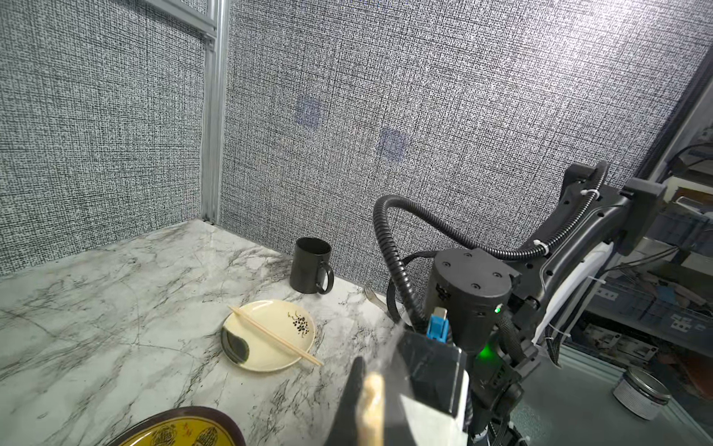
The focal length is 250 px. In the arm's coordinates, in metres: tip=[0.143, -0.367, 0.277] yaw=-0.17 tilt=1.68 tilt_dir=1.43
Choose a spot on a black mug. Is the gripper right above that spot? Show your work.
Black mug: pixel (310, 267)
Where the gripper would land: (364, 369)
Gap right in the image: about -0.065 m
Gap up in the image: about 0.398 m
Image right, in the arm's axes = (cos(yaw), sin(yaw)) = (cos(-0.17), sin(-0.17)) = (0.986, -0.169)
Image up, in the arm's axes = (-sin(yaw), cos(yaw)) = (0.169, 0.986)
Move = gap right * image right + gap up * image up = -0.065 * (0.986, -0.169) + 0.398 * (0.169, 0.986) = (0.003, 0.403) m
New position = tip + move = (0.143, -0.367) + (0.003, 0.403) = (0.146, 0.036) m
Distance to move = sqrt(0.003^2 + 0.403^2) = 0.403 m
Lined up (within 0.02 m)? 0.403 >= 0.02, so no
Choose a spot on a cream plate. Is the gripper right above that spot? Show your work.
Cream plate: pixel (280, 316)
Where the gripper would land: (364, 369)
Gap right in the image: about -0.092 m
Gap up in the image: about 0.306 m
Image right, in the arm's axes = (cos(yaw), sin(yaw)) = (cos(-0.17), sin(-0.17)) = (0.986, -0.169)
Image up, in the arm's axes = (-sin(yaw), cos(yaw)) = (0.169, 0.986)
Move = gap right * image right + gap up * image up = -0.092 * (0.986, -0.169) + 0.306 * (0.169, 0.986) = (-0.039, 0.317) m
New position = tip + move = (0.143, -0.367) + (-0.039, 0.317) = (0.104, -0.050) m
Distance to move = sqrt((-0.039)^2 + 0.317^2) = 0.319 m
Lined up (within 0.02 m)? 0.319 >= 0.02, so no
